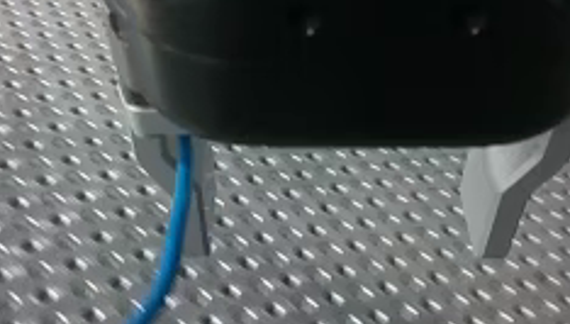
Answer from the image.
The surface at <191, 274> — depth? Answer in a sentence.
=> The surface at <191, 274> has a depth from the camera of 12.3 in.
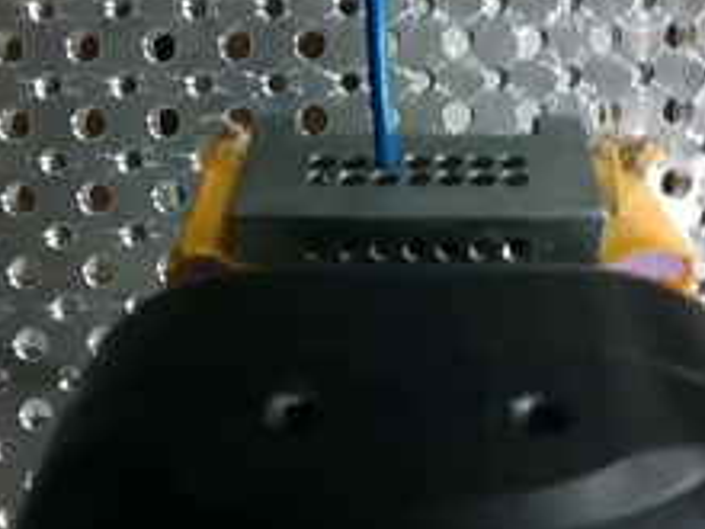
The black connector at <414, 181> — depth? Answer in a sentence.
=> The black connector at <414, 181> has a depth from the camera of 4.9 in.
